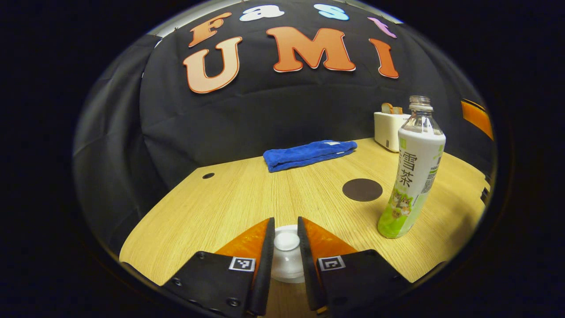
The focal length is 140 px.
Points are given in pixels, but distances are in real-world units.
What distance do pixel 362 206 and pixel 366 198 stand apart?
0.105ft

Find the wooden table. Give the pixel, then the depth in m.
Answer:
(247, 198), 0.357 m

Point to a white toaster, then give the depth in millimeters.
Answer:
(388,128), 408 millimeters

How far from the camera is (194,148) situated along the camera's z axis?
613 mm

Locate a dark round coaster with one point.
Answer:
(362, 190)

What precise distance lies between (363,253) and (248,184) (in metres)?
0.408

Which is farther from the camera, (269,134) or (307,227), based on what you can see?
(269,134)

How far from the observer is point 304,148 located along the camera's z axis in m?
0.590

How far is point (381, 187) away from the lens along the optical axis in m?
0.277

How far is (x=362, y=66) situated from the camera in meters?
0.435

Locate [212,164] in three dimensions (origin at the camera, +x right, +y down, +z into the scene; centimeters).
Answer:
(-36.6, 2.0, 67.4)

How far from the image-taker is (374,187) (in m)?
0.285

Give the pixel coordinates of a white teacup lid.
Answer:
(287, 261)

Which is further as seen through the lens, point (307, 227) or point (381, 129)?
point (381, 129)

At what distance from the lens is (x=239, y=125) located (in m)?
0.590

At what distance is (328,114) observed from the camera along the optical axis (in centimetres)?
57.8

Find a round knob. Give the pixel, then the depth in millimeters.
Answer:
(287,241), 115 millimeters

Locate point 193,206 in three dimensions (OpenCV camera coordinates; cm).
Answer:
(-26.4, 14.9, 33.8)

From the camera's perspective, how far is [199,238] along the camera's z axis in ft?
0.703

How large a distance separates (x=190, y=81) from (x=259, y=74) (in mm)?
345

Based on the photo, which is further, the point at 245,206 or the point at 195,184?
the point at 195,184

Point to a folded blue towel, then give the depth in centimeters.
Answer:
(309, 154), 52.4 centimeters

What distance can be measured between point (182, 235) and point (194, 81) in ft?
2.277
